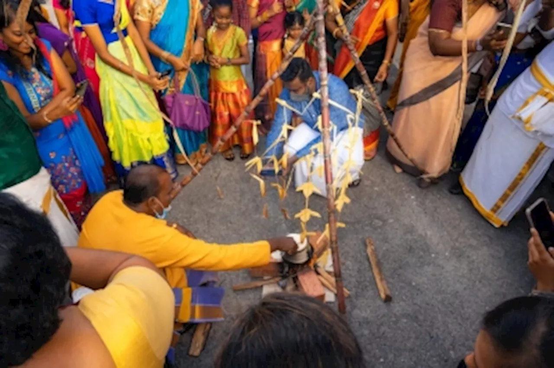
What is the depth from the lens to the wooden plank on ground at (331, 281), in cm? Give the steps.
Edges: (314, 268), (349, 295)
Real size across the view ≈ 27.4 cm
Size in the image = √((349 − 314)² + (295 − 268)²) = 44 px
Focal length ≈ 450 px
Distance = focal length × real size / size in the image = 450 × 27.4 / 44 = 280.2 cm
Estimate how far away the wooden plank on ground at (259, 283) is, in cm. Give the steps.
Edges: (232, 288), (280, 280)
Real size across the view ≈ 30.4 cm
Size in the image = √((280 − 232)² + (288 − 280)²) = 49 px
Distance = focal length × real size / size in the image = 450 × 30.4 / 49 = 279.2 cm
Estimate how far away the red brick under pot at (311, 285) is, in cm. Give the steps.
Edges: (305, 270), (323, 301)
Real size across the view ≈ 21.3 cm
Size in the image = √((323 − 305)² + (301 − 270)²) = 36 px
Distance = focal length × real size / size in the image = 450 × 21.3 / 36 = 266.2 cm
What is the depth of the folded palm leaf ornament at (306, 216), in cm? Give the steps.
Edges: (294, 216), (321, 216)
Real size across the view ≈ 15.1 cm
Size in the image = 321 − 294 = 27 px
Distance = focal length × real size / size in the image = 450 × 15.1 / 27 = 251.7 cm
